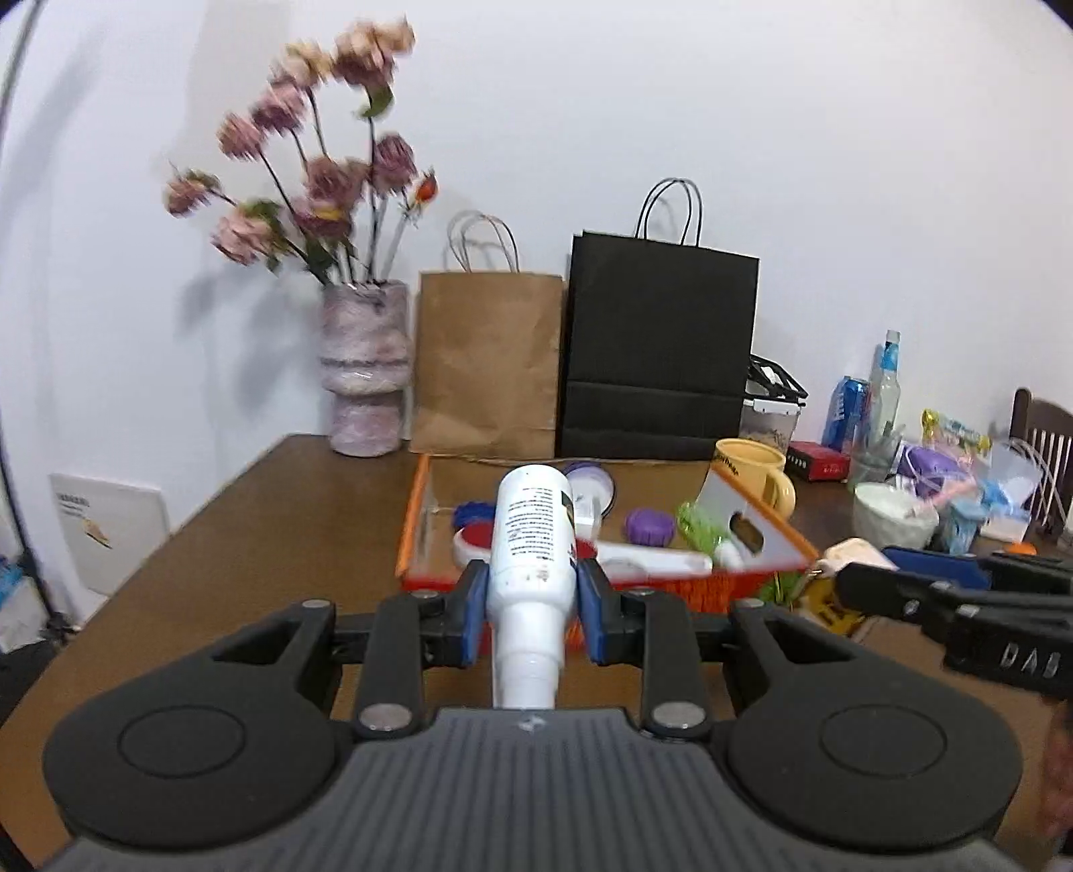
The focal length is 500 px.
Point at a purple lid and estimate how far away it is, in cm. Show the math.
Pixel: (646, 525)
Edge pixels: (624, 524), (675, 531)
Apparent size = √((675 − 624)² + (531 − 524)²) = 51 px
True size ≈ 5.4 cm
Distance = focal length × true size / apparent size = 500 × 5.4 / 51 = 52.9 cm
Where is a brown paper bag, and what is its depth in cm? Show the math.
Pixel: (486, 376)
Edge pixels: (416, 330), (559, 340)
Apparent size = √((559 − 416)² + (340 − 330)²) = 143 px
True size ≈ 20.6 cm
Distance = focal length × true size / apparent size = 500 × 20.6 / 143 = 72.0 cm
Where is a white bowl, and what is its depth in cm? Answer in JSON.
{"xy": [880, 528], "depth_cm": 45.5}
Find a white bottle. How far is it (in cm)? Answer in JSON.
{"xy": [534, 552], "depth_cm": 14.1}
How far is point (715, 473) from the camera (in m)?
0.55
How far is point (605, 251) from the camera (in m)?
0.60
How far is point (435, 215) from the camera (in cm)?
66.8
